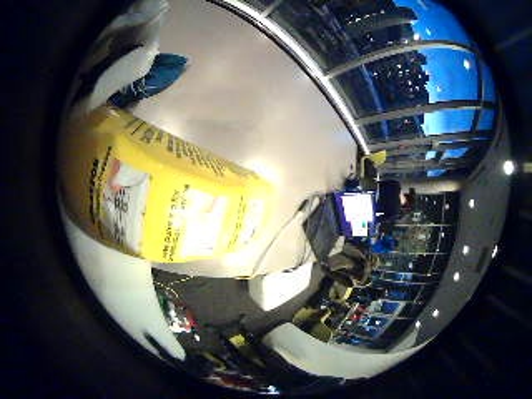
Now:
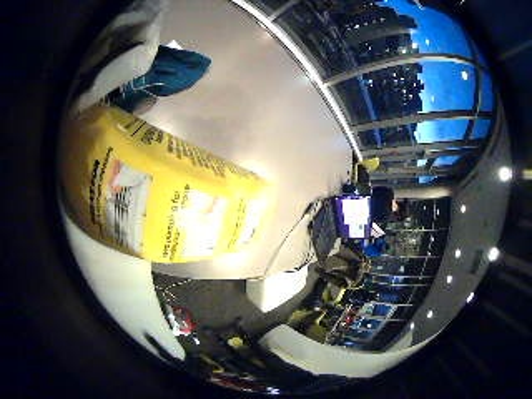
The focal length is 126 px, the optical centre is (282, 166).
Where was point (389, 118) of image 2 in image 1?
[396, 110]
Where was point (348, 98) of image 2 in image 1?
[351, 90]
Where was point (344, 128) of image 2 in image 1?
[349, 122]
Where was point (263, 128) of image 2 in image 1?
[246, 121]
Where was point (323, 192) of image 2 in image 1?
[322, 188]
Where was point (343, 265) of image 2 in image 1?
[349, 263]
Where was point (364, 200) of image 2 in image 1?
[367, 196]
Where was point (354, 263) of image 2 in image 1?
[361, 261]
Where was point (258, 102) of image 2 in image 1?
[241, 94]
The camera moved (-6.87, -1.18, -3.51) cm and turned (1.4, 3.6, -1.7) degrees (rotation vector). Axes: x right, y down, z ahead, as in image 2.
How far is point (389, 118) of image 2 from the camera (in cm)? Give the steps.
In image 1: (396, 110)
Lens distortion: too large to triangulate
Depth by eye ≈ 202.4 cm
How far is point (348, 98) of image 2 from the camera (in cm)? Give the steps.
In image 1: (351, 90)
Lens distortion: too large to triangulate
Depth by eye ≈ 213.3 cm
